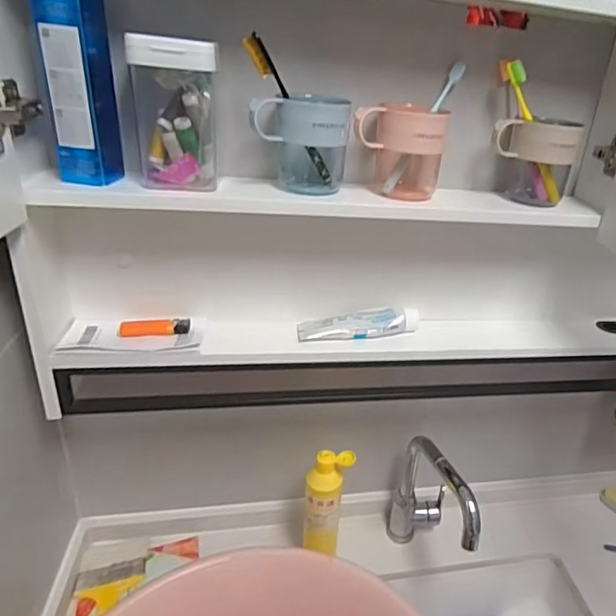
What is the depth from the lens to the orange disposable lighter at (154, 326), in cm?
63.7
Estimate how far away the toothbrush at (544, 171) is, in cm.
63.5
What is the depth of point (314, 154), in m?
0.55
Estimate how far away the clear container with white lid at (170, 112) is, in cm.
53.6
